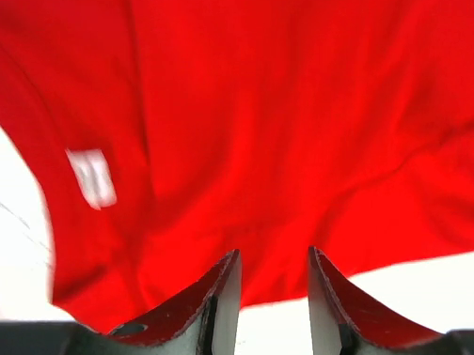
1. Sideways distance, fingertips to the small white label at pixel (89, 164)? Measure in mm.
107 millimeters left
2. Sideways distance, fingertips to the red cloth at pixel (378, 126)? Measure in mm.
65 millimeters right
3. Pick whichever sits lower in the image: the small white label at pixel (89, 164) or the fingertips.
the fingertips
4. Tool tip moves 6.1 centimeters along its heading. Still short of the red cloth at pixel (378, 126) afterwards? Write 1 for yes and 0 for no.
1
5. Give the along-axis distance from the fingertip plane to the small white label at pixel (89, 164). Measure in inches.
3.0 inches
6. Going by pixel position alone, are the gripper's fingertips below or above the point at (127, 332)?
above
